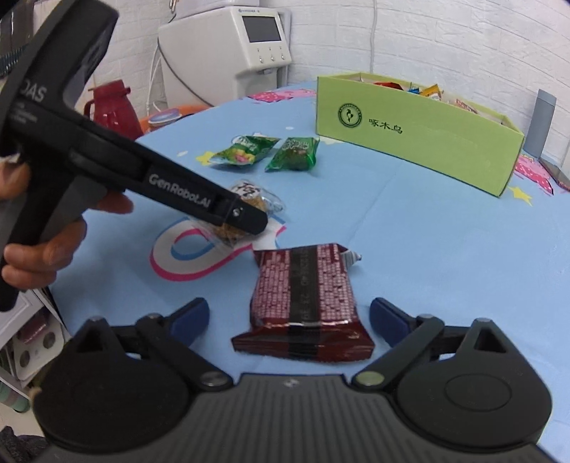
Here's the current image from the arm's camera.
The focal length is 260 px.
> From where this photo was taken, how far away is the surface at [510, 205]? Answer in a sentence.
In camera coordinates, the surface at [510, 205] has a depth of 10.1 in.
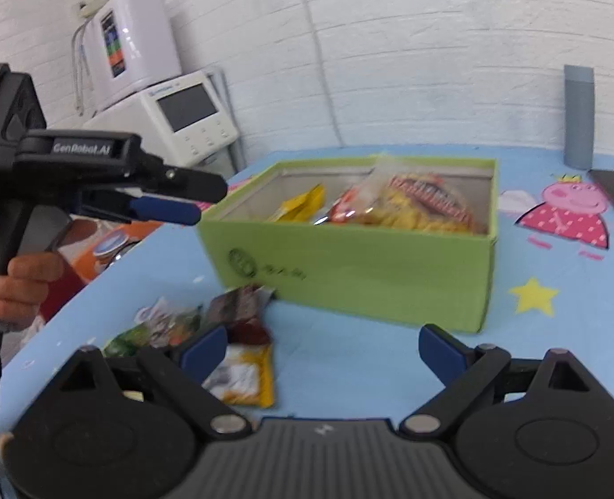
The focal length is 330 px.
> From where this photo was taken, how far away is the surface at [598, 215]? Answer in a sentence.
In camera coordinates, the surface at [598, 215] has a depth of 12.0 in.
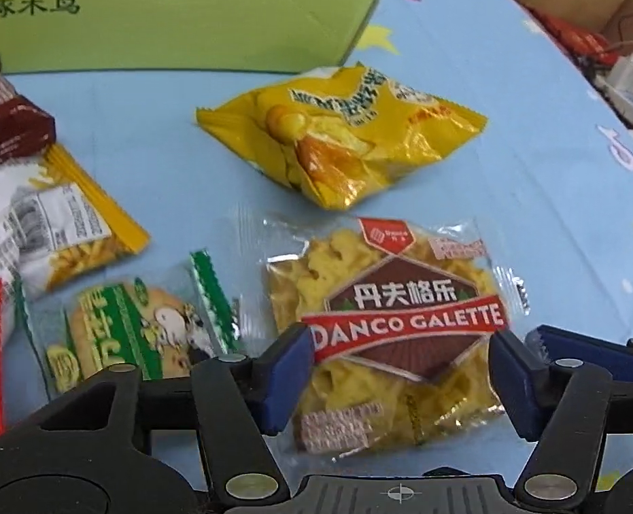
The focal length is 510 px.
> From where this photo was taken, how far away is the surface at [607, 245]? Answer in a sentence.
In camera coordinates, the surface at [607, 245] has a depth of 11.7 in.
